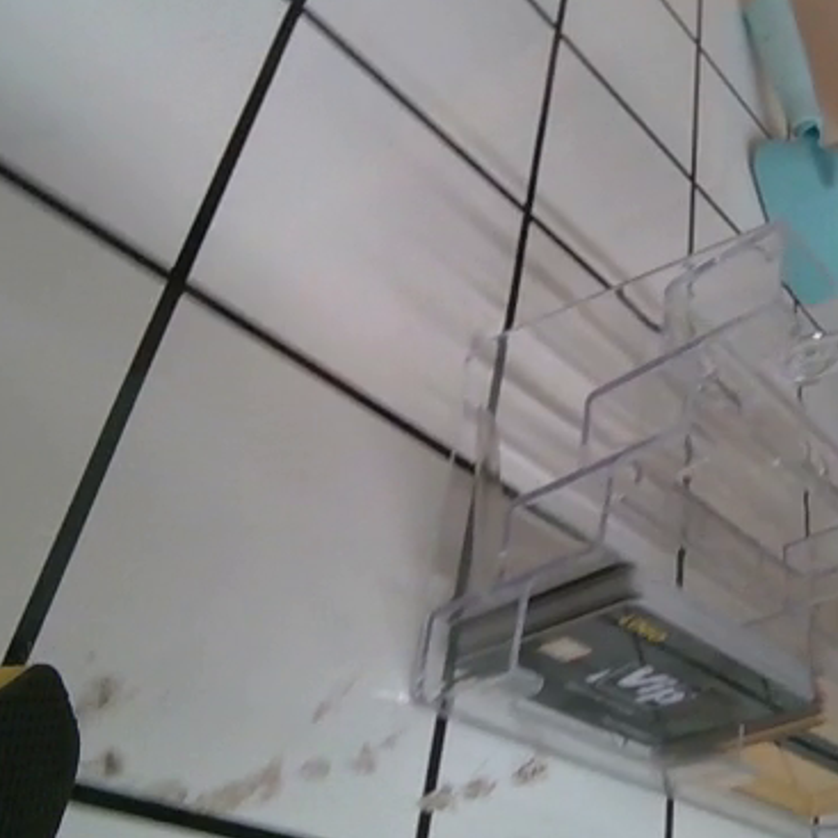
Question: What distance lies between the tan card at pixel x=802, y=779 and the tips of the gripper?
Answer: 9.0 inches

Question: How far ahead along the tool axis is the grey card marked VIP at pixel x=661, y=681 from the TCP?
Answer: 4.0 inches

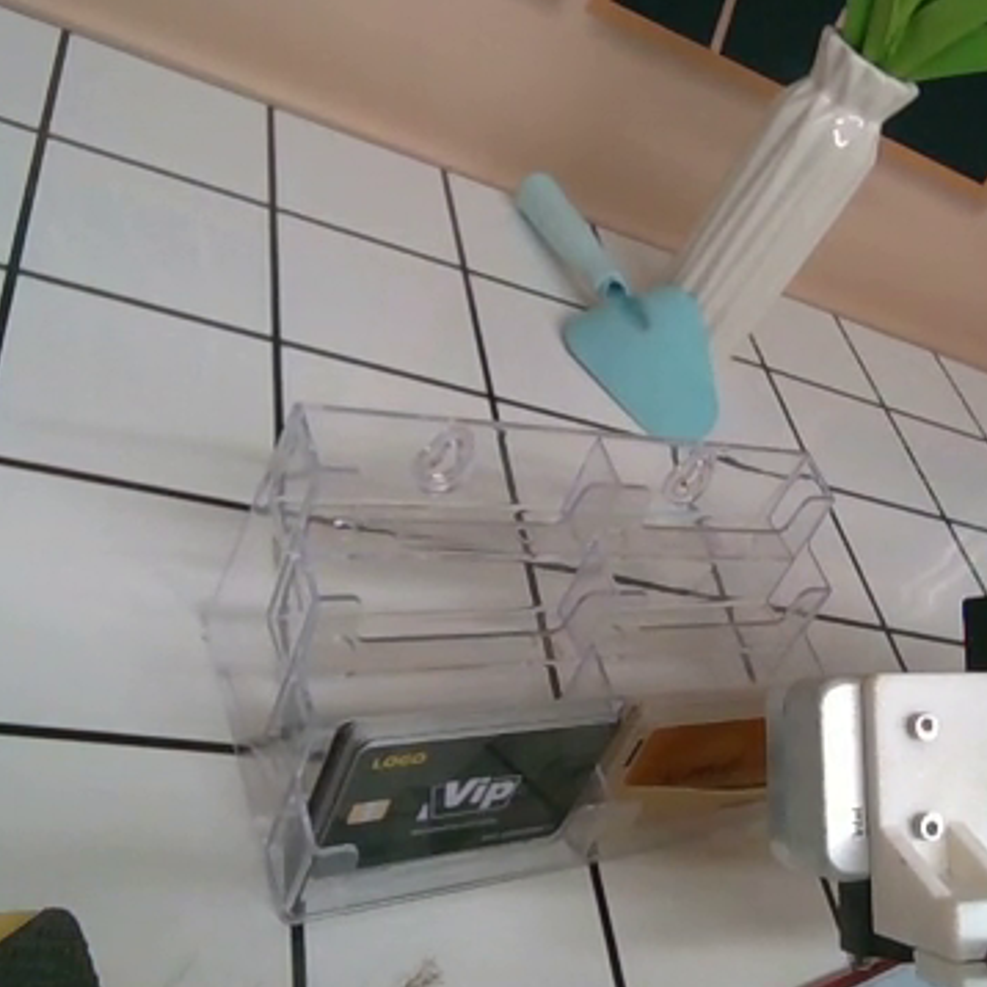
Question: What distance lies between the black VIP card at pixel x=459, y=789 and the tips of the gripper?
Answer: 8.7 inches

